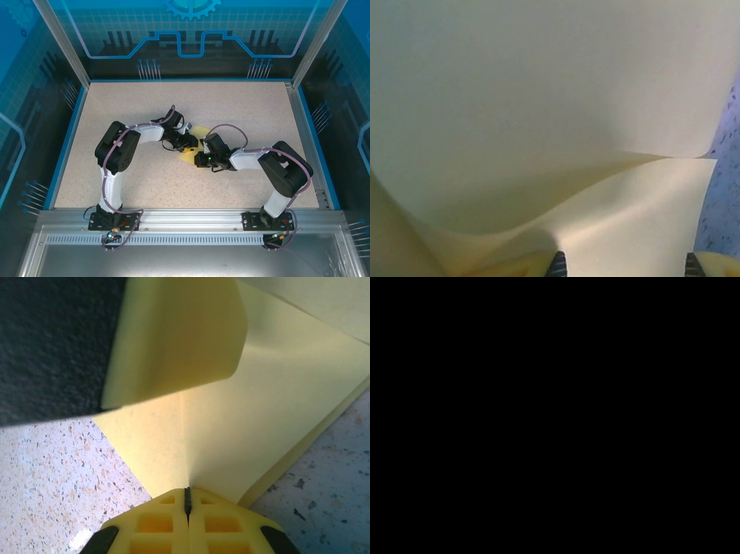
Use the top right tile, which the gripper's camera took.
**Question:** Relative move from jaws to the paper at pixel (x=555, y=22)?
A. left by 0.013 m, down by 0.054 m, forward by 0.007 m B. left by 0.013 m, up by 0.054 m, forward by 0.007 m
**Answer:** B

